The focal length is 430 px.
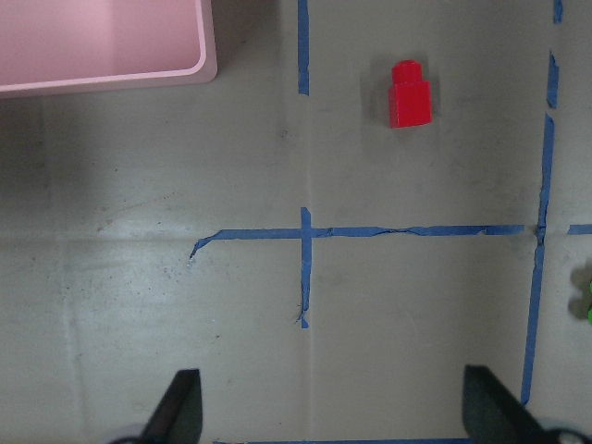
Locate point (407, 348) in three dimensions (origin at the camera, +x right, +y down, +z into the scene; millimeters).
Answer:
(115, 131, 449)

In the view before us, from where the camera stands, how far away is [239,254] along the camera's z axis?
0.431 m

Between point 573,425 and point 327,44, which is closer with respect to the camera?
point 327,44

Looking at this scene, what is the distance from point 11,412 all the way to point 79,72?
36.5cm

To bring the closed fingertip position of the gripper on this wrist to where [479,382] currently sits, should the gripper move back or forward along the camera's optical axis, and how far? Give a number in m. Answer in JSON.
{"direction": "back", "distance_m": 0.028}

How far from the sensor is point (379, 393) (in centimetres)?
45.8

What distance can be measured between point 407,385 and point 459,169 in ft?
0.759

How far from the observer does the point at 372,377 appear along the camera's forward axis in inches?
17.91

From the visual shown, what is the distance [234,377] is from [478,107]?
1.200 feet

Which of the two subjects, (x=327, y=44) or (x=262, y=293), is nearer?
(x=327, y=44)

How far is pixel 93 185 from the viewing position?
41.8cm

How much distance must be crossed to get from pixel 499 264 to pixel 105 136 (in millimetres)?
408

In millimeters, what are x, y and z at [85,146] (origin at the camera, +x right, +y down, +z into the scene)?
(-203, -74, 412)

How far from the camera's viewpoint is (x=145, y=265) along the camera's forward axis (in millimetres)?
432

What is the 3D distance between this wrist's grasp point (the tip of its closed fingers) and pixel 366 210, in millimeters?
278

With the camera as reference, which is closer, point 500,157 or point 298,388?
point 500,157

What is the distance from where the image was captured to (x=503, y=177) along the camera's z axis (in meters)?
0.419

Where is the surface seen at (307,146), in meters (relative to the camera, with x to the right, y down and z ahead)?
(0.010, -0.074, 0.413)

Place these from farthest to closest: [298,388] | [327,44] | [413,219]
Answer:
[298,388], [413,219], [327,44]

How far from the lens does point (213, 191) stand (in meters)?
0.420

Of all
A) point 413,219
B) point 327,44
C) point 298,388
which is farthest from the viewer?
point 298,388

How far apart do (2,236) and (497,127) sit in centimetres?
49.8

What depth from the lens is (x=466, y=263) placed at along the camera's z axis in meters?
0.434

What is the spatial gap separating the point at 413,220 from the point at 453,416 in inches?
8.74

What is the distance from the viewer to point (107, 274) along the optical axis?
1.423 feet

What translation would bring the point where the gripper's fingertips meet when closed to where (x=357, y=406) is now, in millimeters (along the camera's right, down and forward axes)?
(52, 139, 300)

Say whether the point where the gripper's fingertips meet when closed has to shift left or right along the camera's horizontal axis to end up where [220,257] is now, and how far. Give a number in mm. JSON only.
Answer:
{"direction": "left", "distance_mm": 89}
